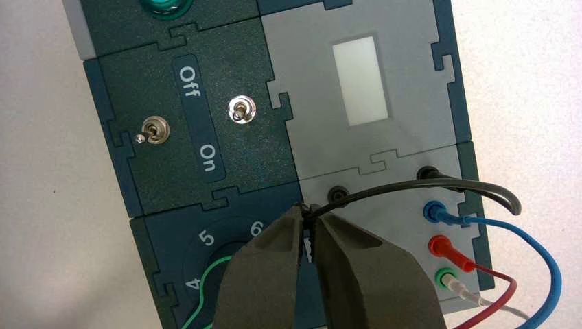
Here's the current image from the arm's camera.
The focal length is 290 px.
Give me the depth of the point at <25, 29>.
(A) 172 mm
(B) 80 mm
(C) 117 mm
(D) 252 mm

(D) 252 mm

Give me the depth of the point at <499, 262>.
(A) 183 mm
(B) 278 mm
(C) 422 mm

(B) 278 mm

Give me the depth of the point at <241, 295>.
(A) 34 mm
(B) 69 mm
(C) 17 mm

(B) 69 mm

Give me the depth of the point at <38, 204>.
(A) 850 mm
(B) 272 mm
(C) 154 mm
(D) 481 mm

(B) 272 mm

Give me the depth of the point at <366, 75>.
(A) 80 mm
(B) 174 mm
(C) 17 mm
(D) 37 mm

(B) 174 mm

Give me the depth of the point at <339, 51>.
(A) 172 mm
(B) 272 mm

(A) 172 mm

